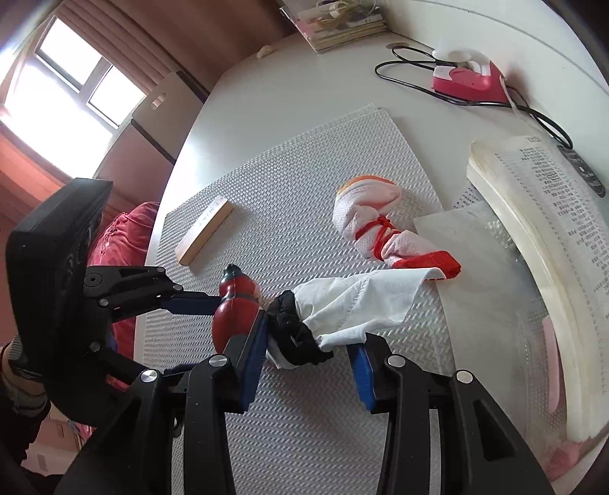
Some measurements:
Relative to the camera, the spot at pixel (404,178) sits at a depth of 16.6 cm.
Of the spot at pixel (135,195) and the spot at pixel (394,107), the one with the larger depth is the spot at pixel (135,195).
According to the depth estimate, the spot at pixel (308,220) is 19.2 cm from the camera.
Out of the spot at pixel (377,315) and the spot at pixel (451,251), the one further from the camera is the spot at pixel (451,251).
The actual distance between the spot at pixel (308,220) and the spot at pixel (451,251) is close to 11.4 cm.
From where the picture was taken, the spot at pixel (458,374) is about 6.2 cm away.
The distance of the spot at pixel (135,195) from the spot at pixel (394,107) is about 196.8 cm.
